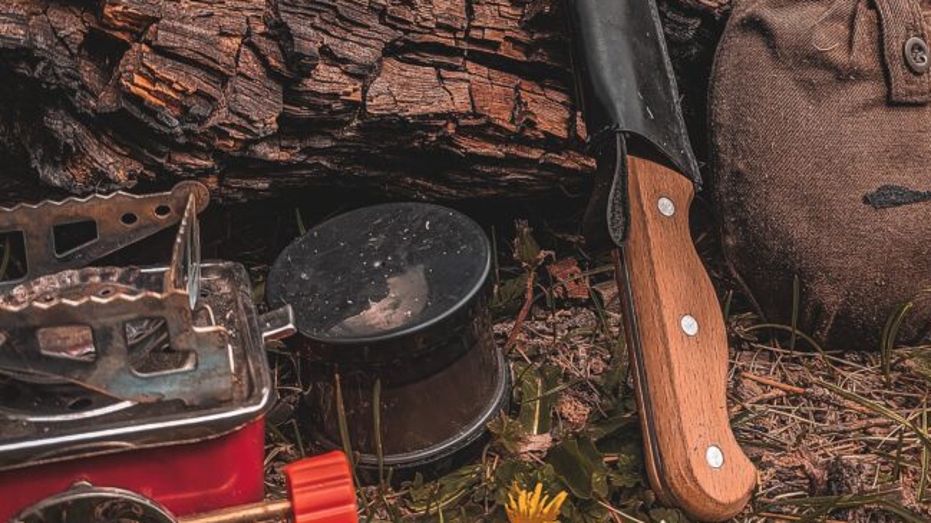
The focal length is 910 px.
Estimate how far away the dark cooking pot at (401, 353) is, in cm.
29.0
